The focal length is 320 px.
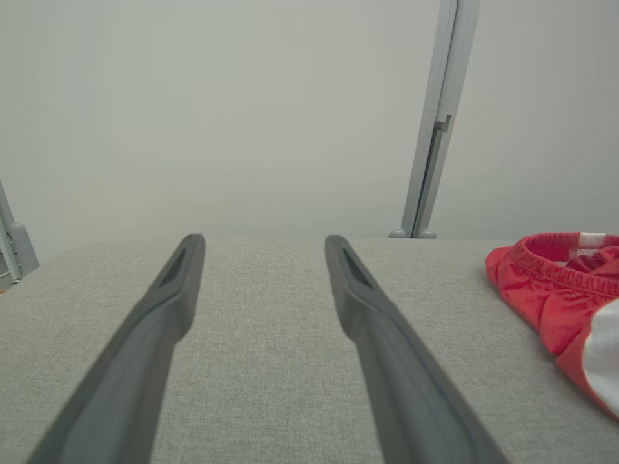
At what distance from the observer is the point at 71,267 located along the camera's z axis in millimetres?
379

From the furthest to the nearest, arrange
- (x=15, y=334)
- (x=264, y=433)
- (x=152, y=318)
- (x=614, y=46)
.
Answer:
(x=614, y=46) → (x=15, y=334) → (x=264, y=433) → (x=152, y=318)

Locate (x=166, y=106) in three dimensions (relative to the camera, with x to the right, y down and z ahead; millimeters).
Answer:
(-297, -262, 623)

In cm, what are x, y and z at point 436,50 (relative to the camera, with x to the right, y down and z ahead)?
(24.2, -34.5, 61.0)

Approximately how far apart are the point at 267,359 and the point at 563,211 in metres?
0.82

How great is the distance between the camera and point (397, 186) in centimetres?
73.3

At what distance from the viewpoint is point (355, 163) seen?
70.3cm

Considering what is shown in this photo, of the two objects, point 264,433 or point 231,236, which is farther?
point 231,236

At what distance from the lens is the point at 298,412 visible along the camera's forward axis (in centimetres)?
21.7

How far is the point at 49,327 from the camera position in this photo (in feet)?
0.90

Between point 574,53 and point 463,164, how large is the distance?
0.914 feet

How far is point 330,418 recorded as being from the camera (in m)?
0.22

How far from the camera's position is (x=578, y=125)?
0.69 metres

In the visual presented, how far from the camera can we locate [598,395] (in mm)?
224

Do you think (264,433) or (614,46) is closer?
(264,433)

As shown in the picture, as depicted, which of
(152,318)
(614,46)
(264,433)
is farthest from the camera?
(614,46)

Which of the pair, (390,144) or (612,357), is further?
(390,144)

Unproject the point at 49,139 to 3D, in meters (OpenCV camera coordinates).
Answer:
(-0.581, -0.208, 0.636)

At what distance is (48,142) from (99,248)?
40.6 cm

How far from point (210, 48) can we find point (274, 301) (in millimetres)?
525

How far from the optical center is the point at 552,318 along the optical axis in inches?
10.93

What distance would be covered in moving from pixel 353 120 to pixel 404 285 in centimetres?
42.3

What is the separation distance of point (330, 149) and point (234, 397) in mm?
557
